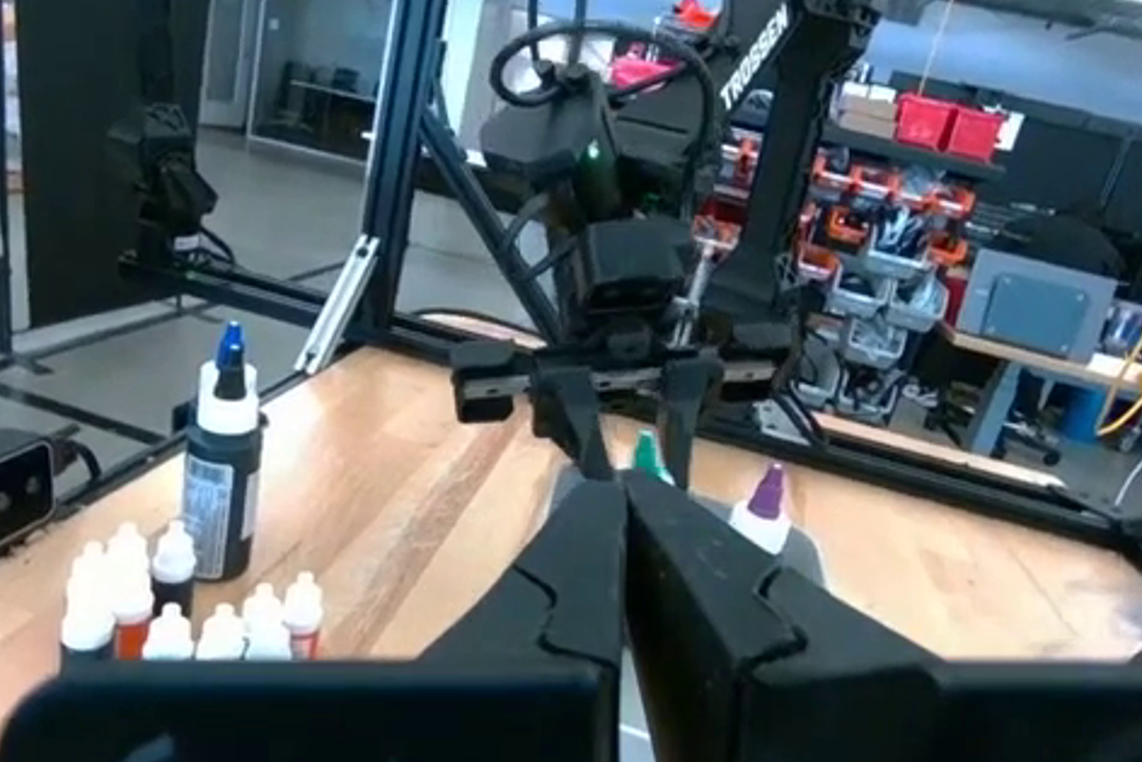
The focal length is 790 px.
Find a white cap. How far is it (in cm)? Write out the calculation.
Location: (177, 545)
Opposite edges: (172, 521), (172, 581)
Apparent size = 581 - 521 = 60 px
Actual size: about 2.7 cm
Distance from the camera = focal length * actual size / apparent size = 790 * 2.7 / 60 = 35.5 cm
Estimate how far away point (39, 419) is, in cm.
214.7
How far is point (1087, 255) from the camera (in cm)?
226.1
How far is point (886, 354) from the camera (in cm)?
217.6
